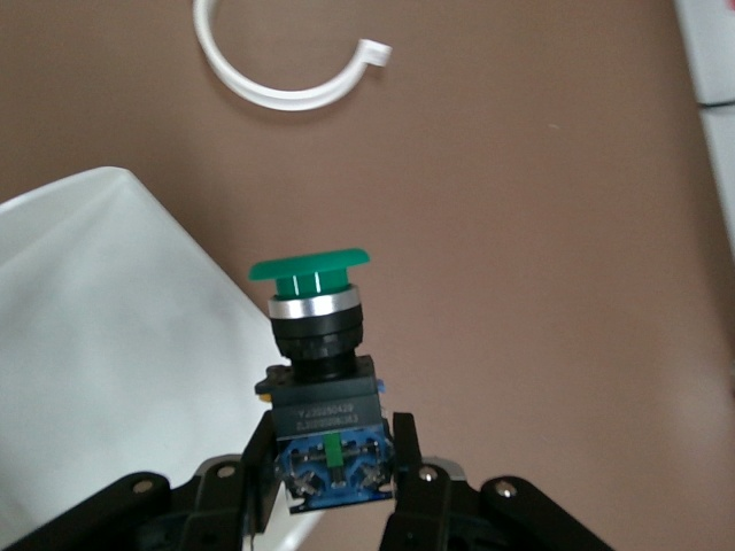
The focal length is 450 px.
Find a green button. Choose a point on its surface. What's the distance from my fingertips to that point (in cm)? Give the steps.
Where the fingertips would meet: at (341, 439), depth ≈ 16.4 cm
Green button: at (317, 274), depth ≈ 13.4 cm
Forward = object depth - fingertip depth = 13.4 - 16.4 = -3.0 cm
Right of the fingertips ≈ -0.5 cm
Down from the fingertips ≈ -6.0 cm
Distance = sqrt(forward^2 + right^2 + down^2) = sqrt((-3.0)^2 + (-0.5)^2 + (-6.0)^2) = 6.7 cm
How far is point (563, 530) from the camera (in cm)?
9.4
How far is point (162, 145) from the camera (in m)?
0.399
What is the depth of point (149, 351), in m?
0.317
